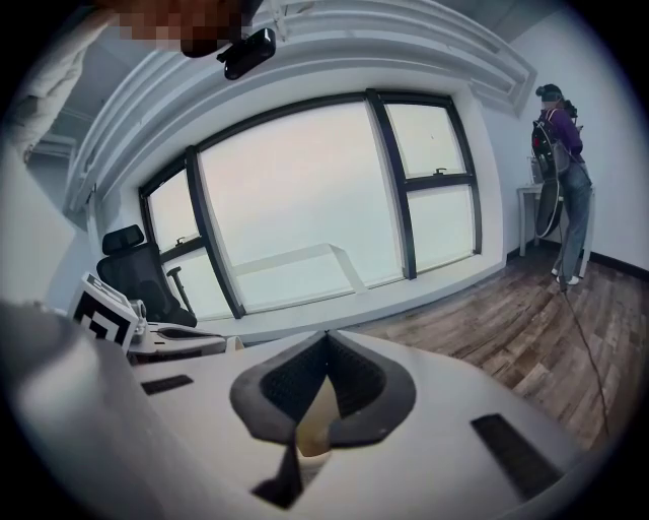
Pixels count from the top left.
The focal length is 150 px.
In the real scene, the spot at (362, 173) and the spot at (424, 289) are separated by one hundred six centimetres, point to point.
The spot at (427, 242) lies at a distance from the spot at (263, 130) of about one hundred seventy-eight centimetres.
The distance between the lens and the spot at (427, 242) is one hundred twenty-seven centimetres.
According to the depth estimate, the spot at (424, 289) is one hundred six centimetres from the camera.
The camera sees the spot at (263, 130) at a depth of one hundred four centimetres.
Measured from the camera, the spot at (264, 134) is one hundred five centimetres away.
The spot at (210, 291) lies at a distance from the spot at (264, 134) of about one hundred fifty-eight centimetres.
